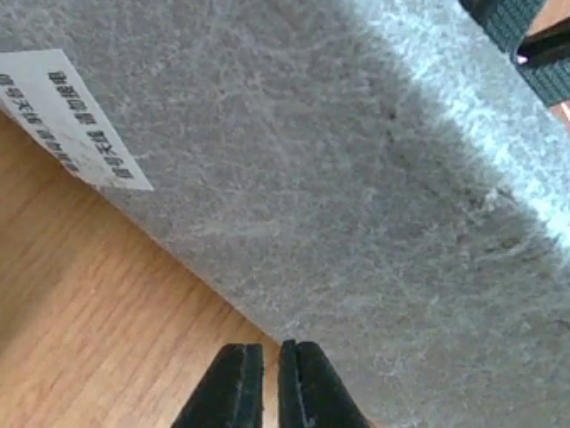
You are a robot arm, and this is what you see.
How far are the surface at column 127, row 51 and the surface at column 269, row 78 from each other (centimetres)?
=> The distance separating the surface at column 127, row 51 and the surface at column 269, row 78 is roughly 1.7 cm.
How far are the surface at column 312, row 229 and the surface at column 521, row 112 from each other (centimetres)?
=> The distance separating the surface at column 312, row 229 and the surface at column 521, row 112 is roughly 3.0 cm.
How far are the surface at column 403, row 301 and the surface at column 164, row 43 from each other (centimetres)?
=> The distance separating the surface at column 403, row 301 and the surface at column 164, row 43 is roughly 4.9 cm.
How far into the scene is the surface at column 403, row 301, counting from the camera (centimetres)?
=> From where the picture was taken, the surface at column 403, row 301 is about 9.4 cm away.
